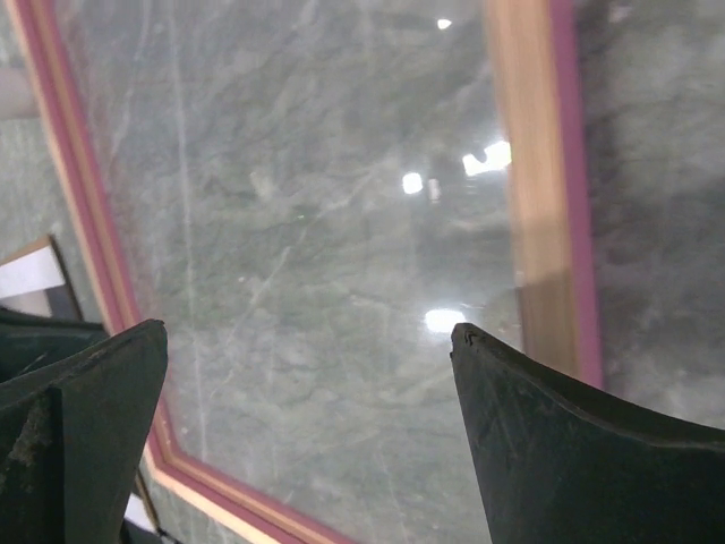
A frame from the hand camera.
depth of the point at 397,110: 174 mm
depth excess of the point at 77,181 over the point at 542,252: 184 mm
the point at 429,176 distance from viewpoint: 174 mm
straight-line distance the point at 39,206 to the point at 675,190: 485 mm
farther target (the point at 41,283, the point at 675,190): the point at 41,283
